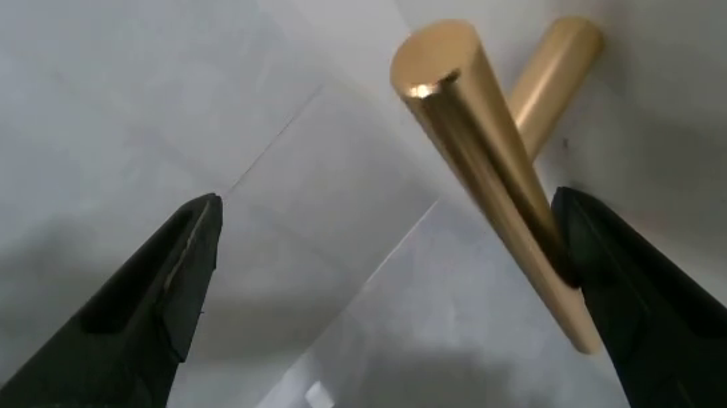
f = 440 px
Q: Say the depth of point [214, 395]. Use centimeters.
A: About 80.5 cm from the camera.
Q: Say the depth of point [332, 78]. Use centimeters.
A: About 61.0 cm from the camera.
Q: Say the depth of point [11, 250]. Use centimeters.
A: About 49.2 cm from the camera.
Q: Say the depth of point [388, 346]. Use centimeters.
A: About 80.8 cm from the camera.
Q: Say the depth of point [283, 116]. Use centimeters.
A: About 60.0 cm from the camera.
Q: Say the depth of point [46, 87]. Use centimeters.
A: About 43.9 cm from the camera.
